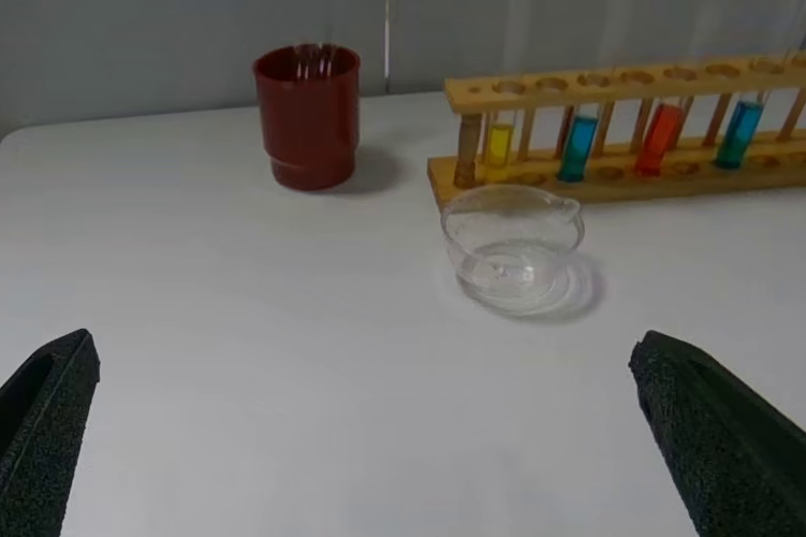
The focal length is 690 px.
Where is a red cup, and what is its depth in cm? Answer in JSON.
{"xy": [304, 106], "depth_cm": 50.5}
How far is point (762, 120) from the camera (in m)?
0.573
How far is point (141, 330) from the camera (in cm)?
44.9
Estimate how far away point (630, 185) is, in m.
0.512
